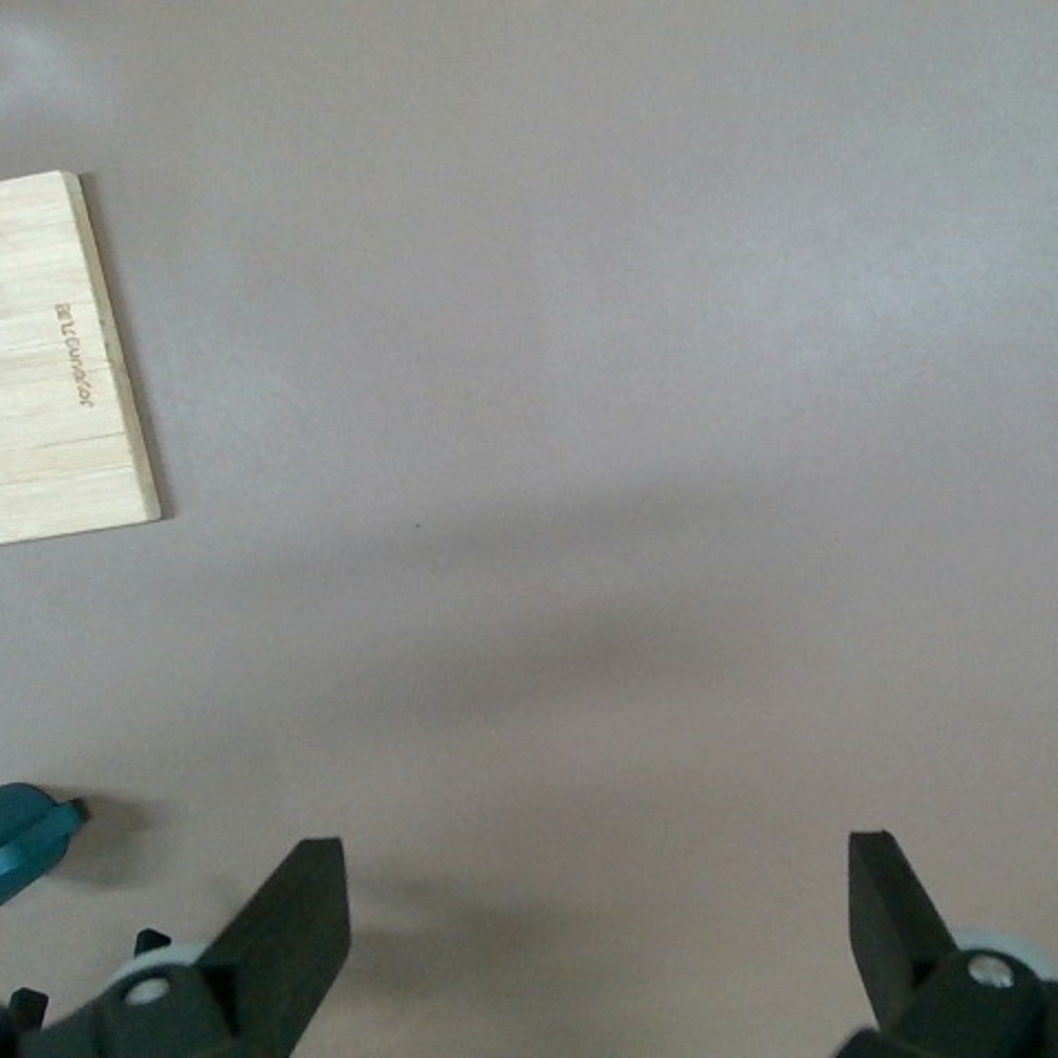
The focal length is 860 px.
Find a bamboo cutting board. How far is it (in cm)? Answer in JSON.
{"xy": [47, 461], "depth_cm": 58.7}
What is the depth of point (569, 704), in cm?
60.5
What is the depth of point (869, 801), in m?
0.597
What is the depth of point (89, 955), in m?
0.680
